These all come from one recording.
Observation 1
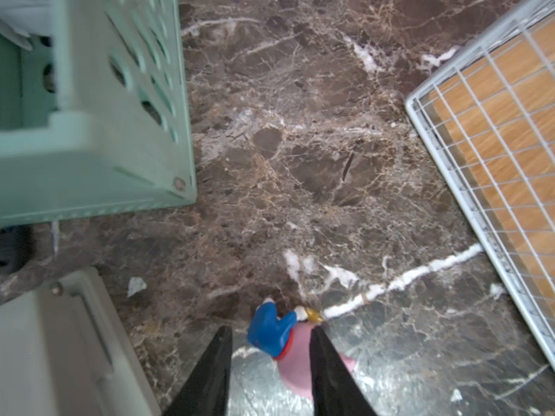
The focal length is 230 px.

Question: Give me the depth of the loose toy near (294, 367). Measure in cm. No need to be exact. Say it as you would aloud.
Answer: Ten centimetres.

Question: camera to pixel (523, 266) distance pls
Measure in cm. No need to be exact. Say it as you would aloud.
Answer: Fourteen centimetres.

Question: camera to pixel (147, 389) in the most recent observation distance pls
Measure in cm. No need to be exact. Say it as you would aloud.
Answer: Twelve centimetres.

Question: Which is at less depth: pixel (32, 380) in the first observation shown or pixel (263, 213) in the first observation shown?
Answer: Pixel (32, 380) in the first observation shown.

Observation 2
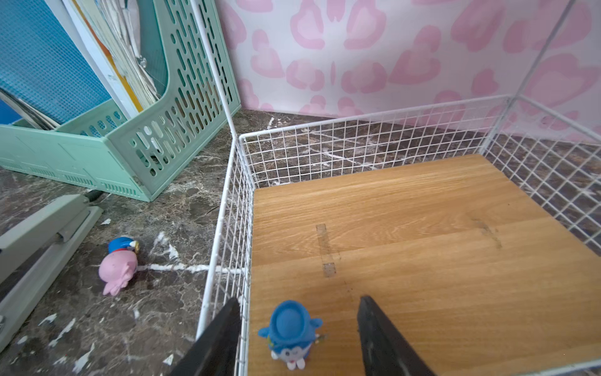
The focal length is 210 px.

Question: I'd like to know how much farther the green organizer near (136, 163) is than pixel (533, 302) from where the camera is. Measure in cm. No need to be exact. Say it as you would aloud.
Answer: Ten centimetres.

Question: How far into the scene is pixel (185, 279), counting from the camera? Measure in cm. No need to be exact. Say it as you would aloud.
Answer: Twenty centimetres.

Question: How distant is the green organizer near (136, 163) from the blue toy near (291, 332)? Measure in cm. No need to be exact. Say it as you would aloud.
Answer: Twenty-five centimetres.

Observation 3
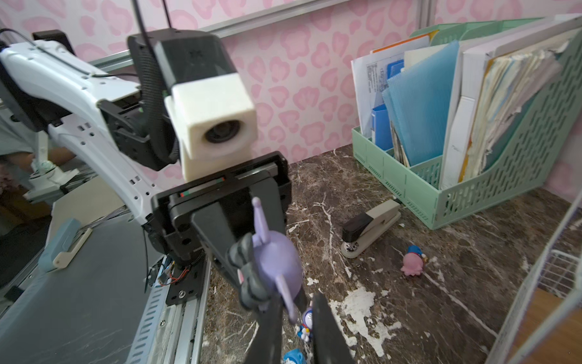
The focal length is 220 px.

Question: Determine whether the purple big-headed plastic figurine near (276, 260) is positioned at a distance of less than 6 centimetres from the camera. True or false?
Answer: False.

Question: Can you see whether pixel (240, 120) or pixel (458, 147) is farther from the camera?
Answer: Pixel (458, 147).

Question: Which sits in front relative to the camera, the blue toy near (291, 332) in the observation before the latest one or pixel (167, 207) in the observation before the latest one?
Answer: The blue toy near (291, 332) in the observation before the latest one.

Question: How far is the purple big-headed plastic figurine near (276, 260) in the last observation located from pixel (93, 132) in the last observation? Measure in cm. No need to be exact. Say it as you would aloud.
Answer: Forty-one centimetres.

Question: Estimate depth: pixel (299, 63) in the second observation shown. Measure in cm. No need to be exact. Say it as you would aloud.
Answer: Thirty-eight centimetres.

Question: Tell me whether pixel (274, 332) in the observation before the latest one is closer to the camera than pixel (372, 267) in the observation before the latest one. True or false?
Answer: True.

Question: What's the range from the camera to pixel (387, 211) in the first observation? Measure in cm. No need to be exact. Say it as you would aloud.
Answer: Fourteen centimetres.

